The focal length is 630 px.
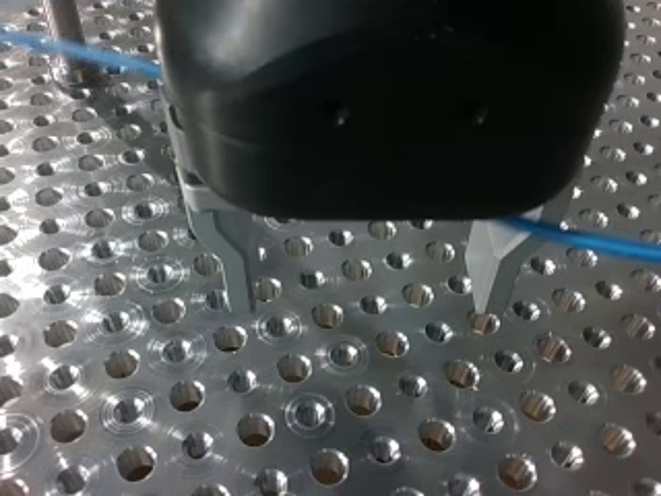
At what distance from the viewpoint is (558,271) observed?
0.644 feet

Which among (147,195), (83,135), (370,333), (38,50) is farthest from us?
(38,50)

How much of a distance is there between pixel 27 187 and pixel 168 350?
83 millimetres

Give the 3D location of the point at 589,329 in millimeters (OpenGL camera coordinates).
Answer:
(75, -24, -183)

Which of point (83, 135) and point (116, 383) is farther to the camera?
point (83, 135)

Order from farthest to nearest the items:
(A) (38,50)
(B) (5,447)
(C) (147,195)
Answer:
(A) (38,50) > (C) (147,195) > (B) (5,447)

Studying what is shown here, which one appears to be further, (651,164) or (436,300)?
(651,164)

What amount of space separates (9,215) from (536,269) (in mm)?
168

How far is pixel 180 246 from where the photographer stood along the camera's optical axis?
19.4 centimetres

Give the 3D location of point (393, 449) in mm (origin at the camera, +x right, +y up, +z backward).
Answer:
(15, -50, -153)

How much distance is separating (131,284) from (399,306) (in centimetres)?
7.9

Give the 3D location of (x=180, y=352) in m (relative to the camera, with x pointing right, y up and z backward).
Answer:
(-0.040, -0.028, -0.168)

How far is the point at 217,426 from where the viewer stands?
153 mm

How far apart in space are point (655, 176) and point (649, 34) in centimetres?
11.2

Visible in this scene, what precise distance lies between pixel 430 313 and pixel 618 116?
135mm

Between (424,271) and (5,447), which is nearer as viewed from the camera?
(5,447)

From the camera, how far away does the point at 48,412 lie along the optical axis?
15.3 centimetres

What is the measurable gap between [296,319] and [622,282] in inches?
4.00

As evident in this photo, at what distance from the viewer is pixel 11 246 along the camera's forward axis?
18.9cm

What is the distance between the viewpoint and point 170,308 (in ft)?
0.586

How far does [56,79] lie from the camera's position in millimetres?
248

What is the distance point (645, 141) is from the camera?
24.7 cm

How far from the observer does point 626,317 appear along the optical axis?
18.7 centimetres
